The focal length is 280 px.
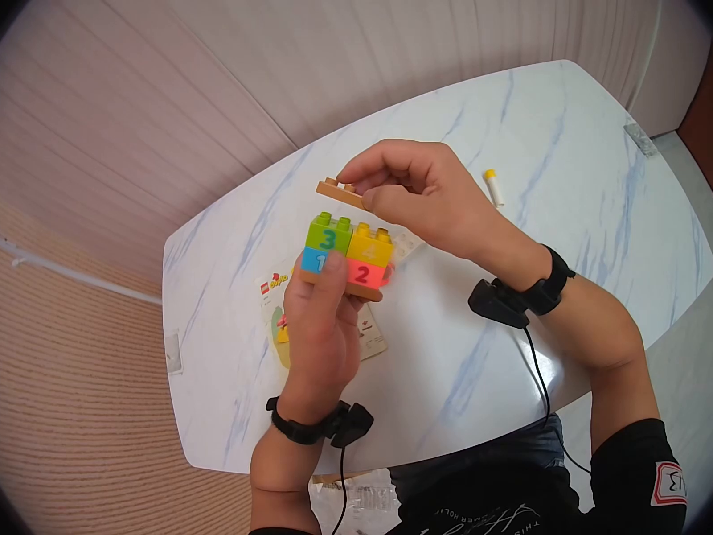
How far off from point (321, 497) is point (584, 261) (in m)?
1.318

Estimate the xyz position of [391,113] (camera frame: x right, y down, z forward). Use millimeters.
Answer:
(69, -303, 476)

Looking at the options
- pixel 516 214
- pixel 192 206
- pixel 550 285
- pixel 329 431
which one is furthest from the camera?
pixel 192 206

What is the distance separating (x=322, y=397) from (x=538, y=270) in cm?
21.1

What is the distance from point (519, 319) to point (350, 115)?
0.500 m

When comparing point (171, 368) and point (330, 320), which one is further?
point (171, 368)

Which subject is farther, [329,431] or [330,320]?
[329,431]

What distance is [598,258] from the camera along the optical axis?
0.275 m

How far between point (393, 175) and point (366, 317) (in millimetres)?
214

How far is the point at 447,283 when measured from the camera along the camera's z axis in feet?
1.162

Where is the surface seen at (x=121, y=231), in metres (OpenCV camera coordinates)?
(-0.708, -0.104, 0.594)

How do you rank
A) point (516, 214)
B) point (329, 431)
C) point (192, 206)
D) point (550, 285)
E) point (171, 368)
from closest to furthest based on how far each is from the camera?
point (550, 285) → point (329, 431) → point (516, 214) → point (171, 368) → point (192, 206)

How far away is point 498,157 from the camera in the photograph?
0.381 m

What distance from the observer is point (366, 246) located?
202 millimetres

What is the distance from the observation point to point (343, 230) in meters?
0.202

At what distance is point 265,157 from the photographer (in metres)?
0.550

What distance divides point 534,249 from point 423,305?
19.7 centimetres

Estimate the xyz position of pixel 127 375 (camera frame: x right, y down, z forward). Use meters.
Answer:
(-0.749, 0.356, 0.609)

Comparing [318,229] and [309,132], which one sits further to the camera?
[309,132]

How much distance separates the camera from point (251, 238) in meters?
0.502

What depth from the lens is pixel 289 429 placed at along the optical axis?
236mm

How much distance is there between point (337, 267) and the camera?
0.636 feet

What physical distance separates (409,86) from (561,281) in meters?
0.507
